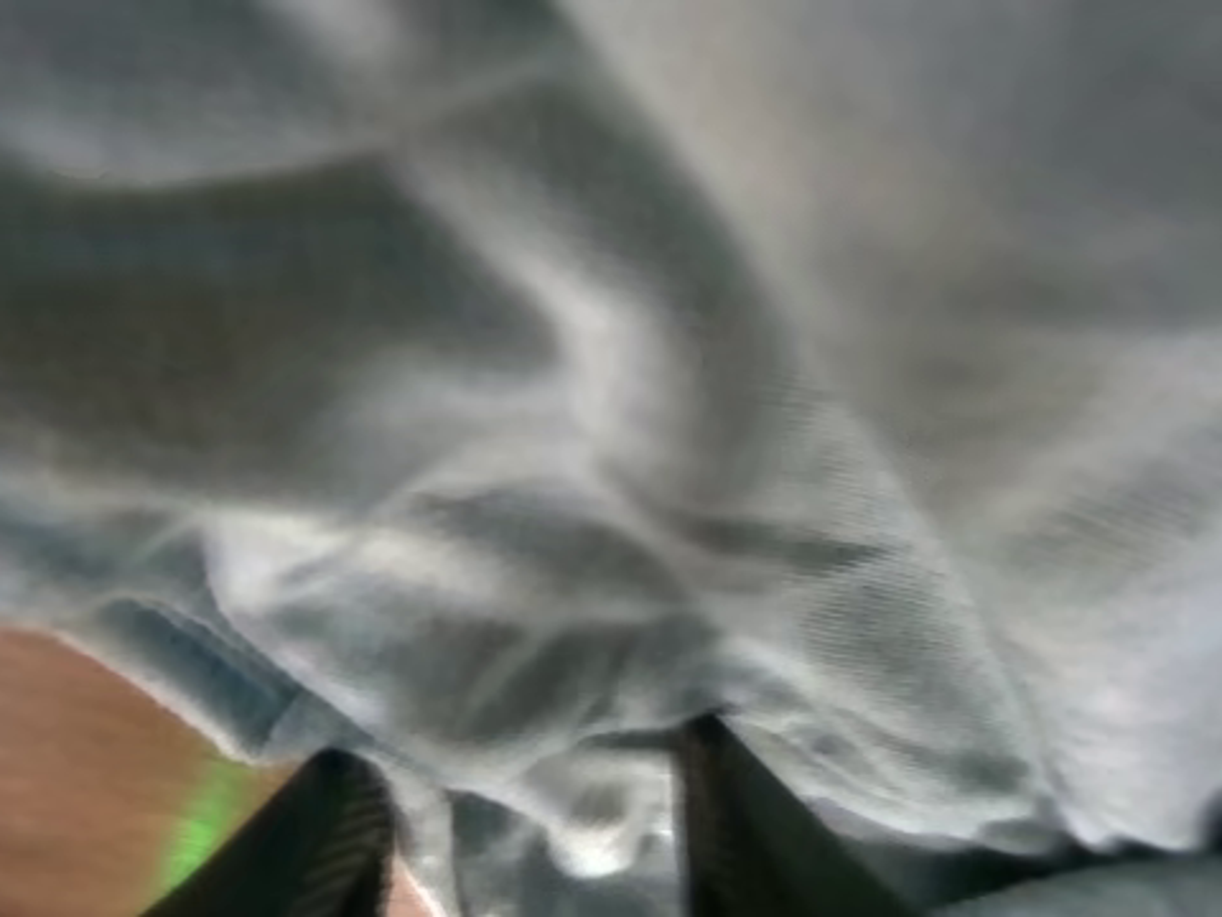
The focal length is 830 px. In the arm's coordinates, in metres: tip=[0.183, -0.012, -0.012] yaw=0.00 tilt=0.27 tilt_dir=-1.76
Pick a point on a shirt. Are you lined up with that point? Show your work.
Shirt: at (612, 383)
Going straight down, the gripper lands at: (535, 752)
Offset right in the image ~ 0.006 m
Offset up in the image ~ 0.051 m
Image right, in the arm's axes = (cos(yaw), sin(yaw)) = (cos(0.00), sin(0.00)) = (1.000, 0.000)
Image up, in the arm's axes = (-sin(yaw), cos(yaw)) = (0.000, 1.000)
Move = offset right * image right + offset up * image up = 0.006 * (1.000, 0.000) + 0.051 * (0.000, 1.000) = (0.006, 0.051) m
New position = tip + move = (0.183, -0.012) + (0.006, 0.051) = (0.189, 0.039) m
Length of the move = sqrt(0.006**2 + 0.051**2) = 0.051 m
Lined up (within 0.02 m)? 0.051 >= 0.02, so no
